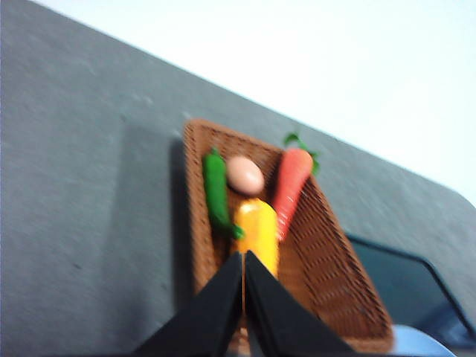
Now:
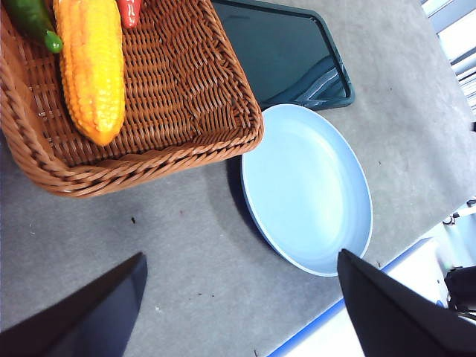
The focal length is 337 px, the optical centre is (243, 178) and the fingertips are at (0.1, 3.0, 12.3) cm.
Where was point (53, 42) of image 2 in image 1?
[240, 233]
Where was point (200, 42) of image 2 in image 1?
[334, 259]
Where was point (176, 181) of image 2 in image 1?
out of view
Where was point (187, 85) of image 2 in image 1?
[317, 292]
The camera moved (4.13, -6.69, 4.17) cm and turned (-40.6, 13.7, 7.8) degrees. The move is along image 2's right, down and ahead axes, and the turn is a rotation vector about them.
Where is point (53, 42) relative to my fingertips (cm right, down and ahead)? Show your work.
Same point in image 1: (240, 233)
Lens distortion: small
Corrected for the turn = (240, 233) rotated by (40.6, -13.7, -7.8) degrees = (137, -24)
Shift in x = 137 - 53 = 84 px
Pixels from centre = 137 - 243 = -106 px
Depth = (focal length * move right - pixels from centre * move ahead) / shift = (337 * 4.13 - (-106) * 4.17) / 84 = (1391.81 - (-442.02)) / 84 = 1833.83 / 84 = 21.8 cm
Right of the camera = (x - centre x) * depth / focal length = (53 - 243) * 21.8 / 337 = -12.3 cm
Down from the camera = (y - centre y) * depth / focal length = (42 - 178) * 21.8 / 337 = -8.8 cm
From the fingertips = (right, down, depth) - fingertips = (-12.3, -8.8, 21.8) - (0.1, 3.0, 12.3) = (-12.4, -11.8, 9.5) cm
If I closed now, would that point be between the fingertips? no
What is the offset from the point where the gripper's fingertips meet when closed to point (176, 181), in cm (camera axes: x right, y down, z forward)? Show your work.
Same point in image 1: out of view, so can't triangulate
Depth ~ 31.1 cm
Right of the camera = (x - centre x) * depth / focal length = (176 - 243) * 31.1 / 337 = -6.2 cm
Down from the camera = (y - centre y) * depth / focal length = (181 - 178) * 31.1 / 337 = 0.3 cm
From the fingertips = (right, down, depth) - fingertips = (-6.2, 0.3, 31.1) - (0.1, 3.0, 12.3) = (-6.3, -2.7, 18.8) cm
If I closed now, would that point be between the fingertips? no
